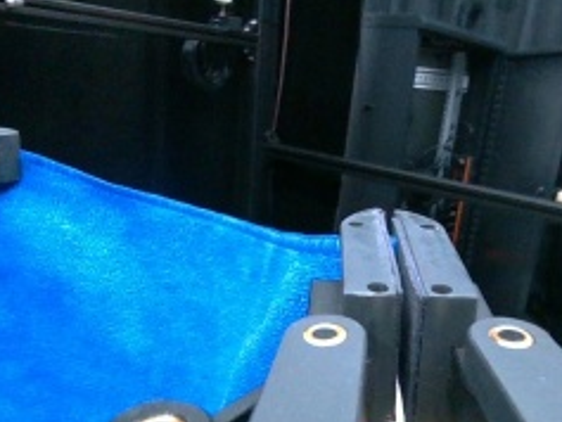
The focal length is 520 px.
Is the camera closer to the surface at [473, 122] than to the surface at [363, 69]? Reply YES or NO.
NO
The surface at [473, 122] and the surface at [363, 69]: distance? A rough figure will do.
63 cm
The surface at [69, 119] and the surface at [401, 150]: which one is nearer to the camera?
the surface at [69, 119]
does the surface at [138, 55] exceed 100 cm in distance from the camera
Reply YES or NO.
YES
Is the surface at [375, 41] in excess of 300 cm from the lens? Reply YES or NO.
NO
Could you estimate how far the surface at [537, 178] is from the camera? A rough figure will do.
148 cm
Please give distance of the surface at [69, 119] from the surface at [537, 178]. A rough figure will do.
130 cm
what is distance between the surface at [401, 150] and the surface at [375, 41]
A rough figure will do.
34 cm
